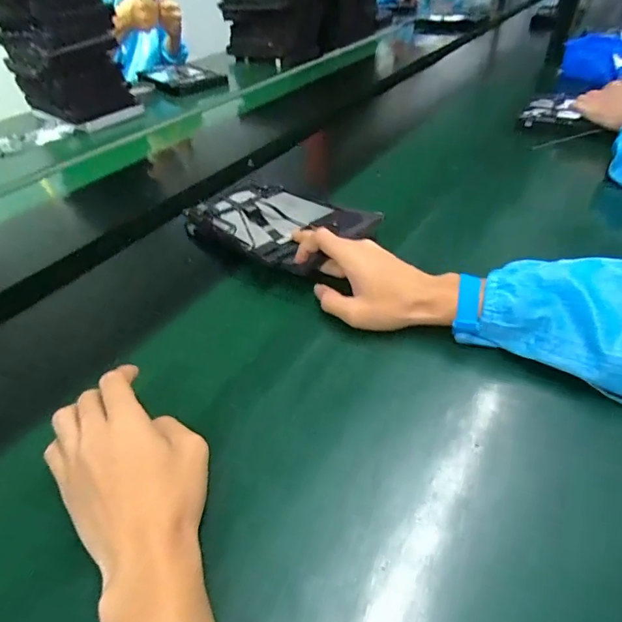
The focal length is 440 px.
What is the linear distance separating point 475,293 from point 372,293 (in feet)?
0.327

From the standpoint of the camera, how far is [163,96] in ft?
3.866

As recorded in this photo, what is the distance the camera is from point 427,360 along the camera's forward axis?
42.3cm

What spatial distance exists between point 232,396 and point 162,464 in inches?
5.49

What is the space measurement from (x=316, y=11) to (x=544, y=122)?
948 millimetres

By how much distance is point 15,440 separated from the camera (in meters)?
0.433

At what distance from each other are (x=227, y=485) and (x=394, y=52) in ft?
6.408

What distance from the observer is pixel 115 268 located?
0.584 meters

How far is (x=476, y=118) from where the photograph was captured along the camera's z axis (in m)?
1.471

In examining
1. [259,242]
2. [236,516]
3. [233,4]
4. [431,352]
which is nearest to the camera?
[236,516]

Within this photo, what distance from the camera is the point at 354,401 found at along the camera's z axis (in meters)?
0.403

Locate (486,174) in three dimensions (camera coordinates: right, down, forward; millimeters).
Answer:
(338, -263, 840)

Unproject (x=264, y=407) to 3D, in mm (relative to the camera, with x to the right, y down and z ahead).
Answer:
(-44, 91, 411)

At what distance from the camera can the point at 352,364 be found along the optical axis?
16.93 inches

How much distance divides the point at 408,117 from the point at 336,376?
50.91 inches

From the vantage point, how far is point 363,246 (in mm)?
457

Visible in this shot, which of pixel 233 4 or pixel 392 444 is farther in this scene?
pixel 233 4

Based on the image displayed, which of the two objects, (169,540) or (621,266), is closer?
(169,540)

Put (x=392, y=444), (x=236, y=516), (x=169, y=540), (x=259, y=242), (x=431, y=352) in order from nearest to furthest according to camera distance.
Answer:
1. (x=169, y=540)
2. (x=236, y=516)
3. (x=392, y=444)
4. (x=431, y=352)
5. (x=259, y=242)

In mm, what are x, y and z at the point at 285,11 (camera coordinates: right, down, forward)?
(-78, -902, 1312)

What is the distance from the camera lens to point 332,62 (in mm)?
1478

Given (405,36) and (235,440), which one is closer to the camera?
(235,440)

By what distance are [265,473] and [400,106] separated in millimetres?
1367
